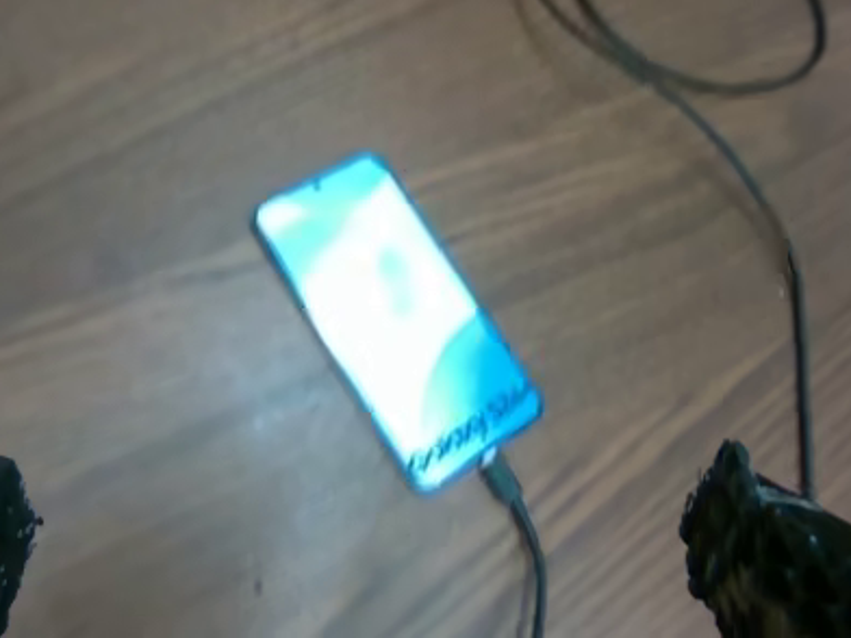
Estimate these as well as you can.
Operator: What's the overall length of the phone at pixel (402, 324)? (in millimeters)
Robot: 155
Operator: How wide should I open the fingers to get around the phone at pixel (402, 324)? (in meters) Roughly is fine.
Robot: 0.07
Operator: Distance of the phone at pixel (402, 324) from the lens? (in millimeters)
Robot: 337
